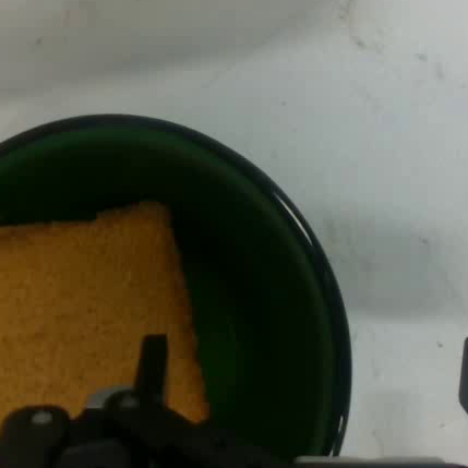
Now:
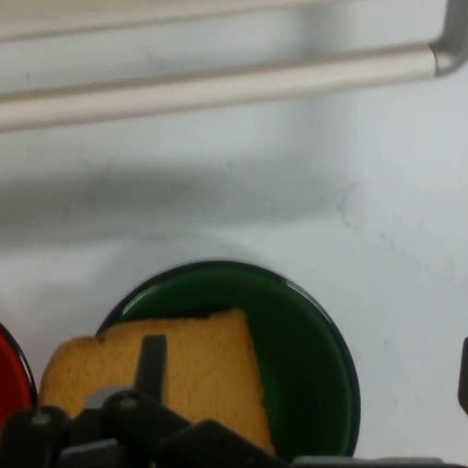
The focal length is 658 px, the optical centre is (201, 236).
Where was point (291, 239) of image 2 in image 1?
[262, 79]
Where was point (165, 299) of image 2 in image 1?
[7, 190]
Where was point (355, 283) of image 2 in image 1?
[371, 145]
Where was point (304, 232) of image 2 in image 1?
[284, 65]
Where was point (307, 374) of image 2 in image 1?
[273, 307]
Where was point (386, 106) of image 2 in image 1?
out of view
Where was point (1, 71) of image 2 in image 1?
out of view
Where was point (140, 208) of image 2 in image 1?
[18, 50]
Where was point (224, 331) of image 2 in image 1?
[121, 239]
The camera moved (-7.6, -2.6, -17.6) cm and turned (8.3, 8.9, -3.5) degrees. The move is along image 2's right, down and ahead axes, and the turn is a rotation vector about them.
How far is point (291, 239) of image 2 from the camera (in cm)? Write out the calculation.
In image 1: (262, 79)
Lens distortion: small
Without the rotation = (262, 79) rotated by (-8.3, -8.9, 3.5) degrees = (166, 178)
Parallax in x = 166 − 291 = -125 px
Pixels from centre = 166 − 201 = -35 px
Depth = (focal length × move right − pixels from centre × move ahead) ÷ parallax = (658 × (-7.6) − (-35) × (-17.6)) ÷ (-125) = (-5000.8 − 616) ÷ (-125) = -5616.8 ÷ (-125) = 44.9 cm
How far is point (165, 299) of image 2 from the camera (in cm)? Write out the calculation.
In image 1: (7, 190)
Lens distortion: small
Without the rotation = (7, 190) rotated by (-8.3, -8.9, 3.5) degrees = (-110, 270)
Parallax in x = -110 − 165 = -275 px
Pixels from centre = -110 − 201 = -311 px
Depth = (focal length × move right − pixels from centre × move ahead) ÷ parallax = (658 × (-7.6) − (-311) × (-17.6)) ÷ (-275) = (-5000.8 − 5473.6) ÷ (-275) = -10474.4 ÷ (-275) = 38.1 cm
